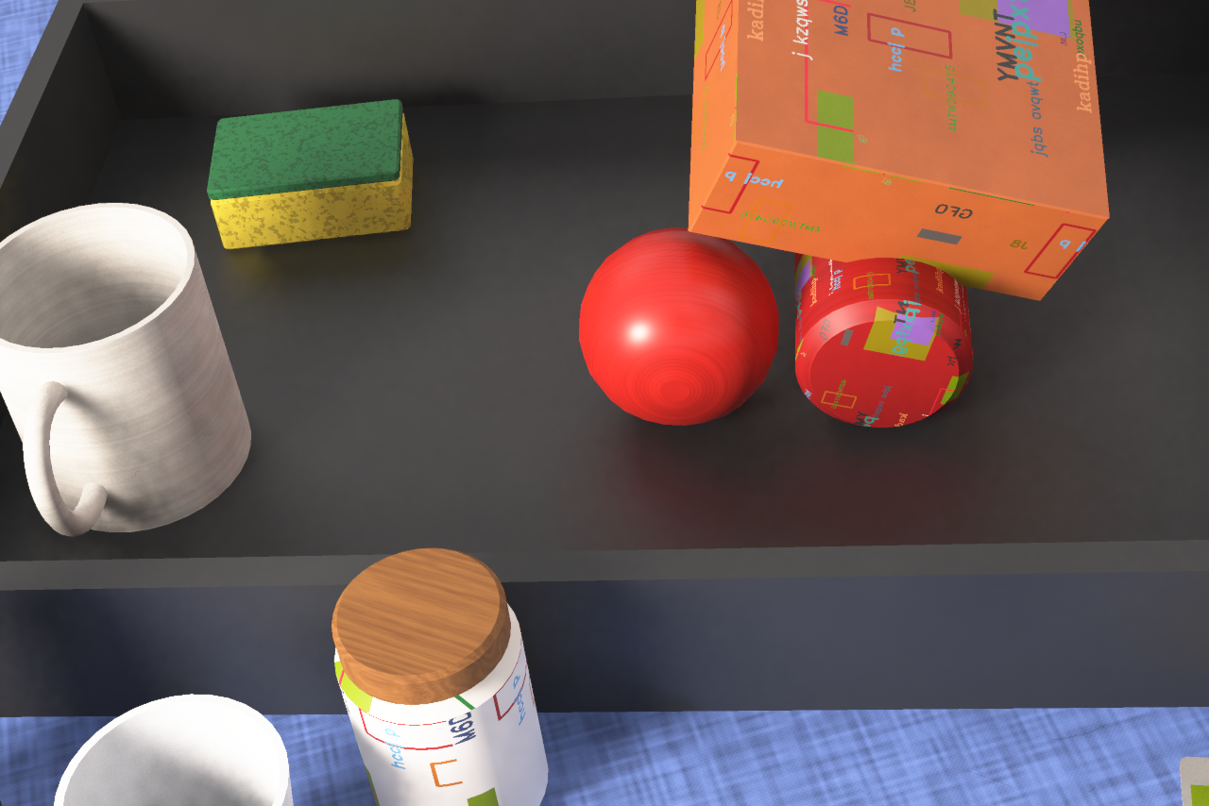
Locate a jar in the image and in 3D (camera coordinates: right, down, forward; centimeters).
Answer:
[438,683], at (-5.3, 9.0, 64.9)

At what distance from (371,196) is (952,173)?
302mm

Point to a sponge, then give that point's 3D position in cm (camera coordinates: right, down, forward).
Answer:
(312, 175), at (-13.7, -10.7, 94.9)

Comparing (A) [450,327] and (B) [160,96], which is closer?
(A) [450,327]

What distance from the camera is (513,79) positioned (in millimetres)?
1028

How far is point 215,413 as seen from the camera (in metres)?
0.836

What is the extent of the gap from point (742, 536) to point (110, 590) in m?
0.247

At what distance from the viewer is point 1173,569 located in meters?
0.682

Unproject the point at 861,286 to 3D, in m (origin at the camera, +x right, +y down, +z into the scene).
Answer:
(0.102, -0.046, 0.803)

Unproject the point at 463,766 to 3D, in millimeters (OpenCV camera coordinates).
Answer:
(-47, 122, 677)

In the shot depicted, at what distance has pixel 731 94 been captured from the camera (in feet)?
2.536

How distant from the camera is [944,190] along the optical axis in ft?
2.534

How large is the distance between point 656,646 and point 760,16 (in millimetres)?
249

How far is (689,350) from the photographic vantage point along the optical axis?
0.802 m

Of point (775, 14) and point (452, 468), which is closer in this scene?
point (775, 14)

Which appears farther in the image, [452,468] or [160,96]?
[160,96]

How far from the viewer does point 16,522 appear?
0.856 m

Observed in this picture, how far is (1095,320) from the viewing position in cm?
87.8

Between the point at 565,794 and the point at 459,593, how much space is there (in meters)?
0.105
